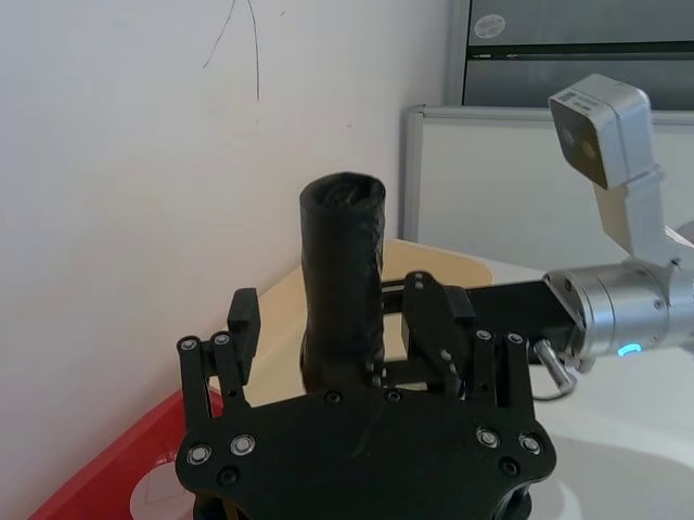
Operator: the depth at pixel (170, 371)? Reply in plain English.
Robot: In this image, the depth of pixel (170, 371) is roughly 42.8 cm.
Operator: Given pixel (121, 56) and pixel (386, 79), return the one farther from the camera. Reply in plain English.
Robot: Between pixel (121, 56) and pixel (386, 79), the one lying at greater depth is pixel (386, 79).
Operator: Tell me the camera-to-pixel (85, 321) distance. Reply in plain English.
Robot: From the lens, pixel (85, 321) is about 33.8 cm away.
